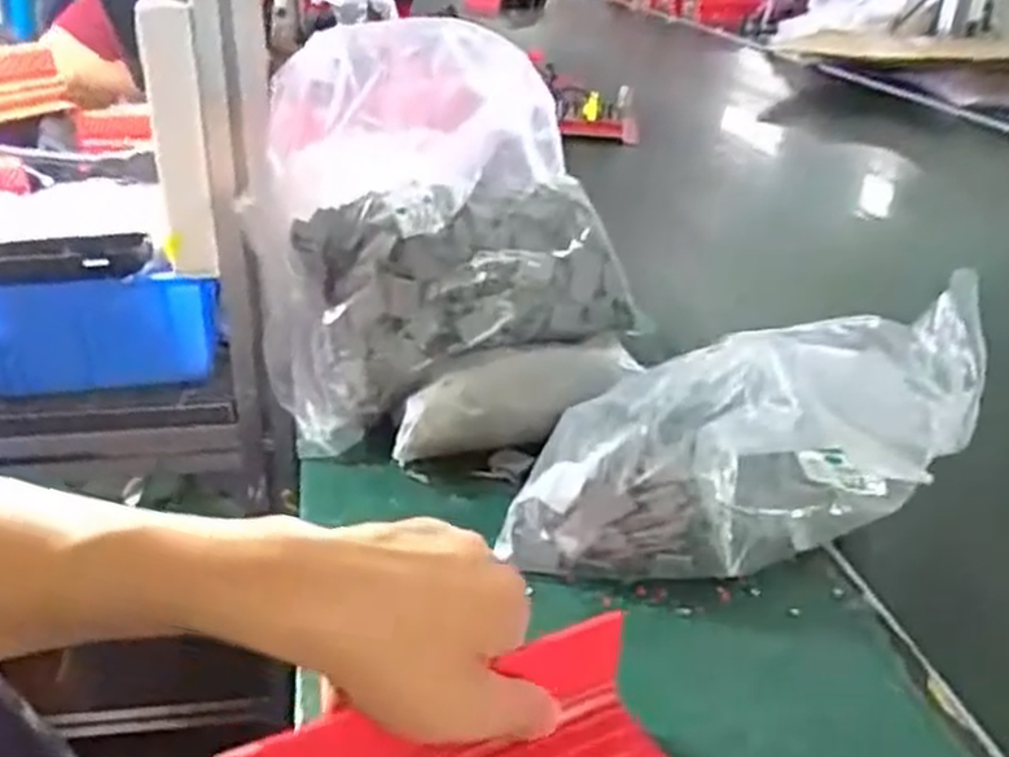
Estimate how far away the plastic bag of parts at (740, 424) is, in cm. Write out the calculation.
Edge pixels: (494, 550), (986, 350)
Actual span ≈ 29.2 cm
Span in the image = √((986 − 494)² + (550 − 350)²) = 531 px
Focal length ≈ 930 px
Depth = focal length × actual span ÷ span in the image = 930 × 29.2 ÷ 531 = 51.1 cm
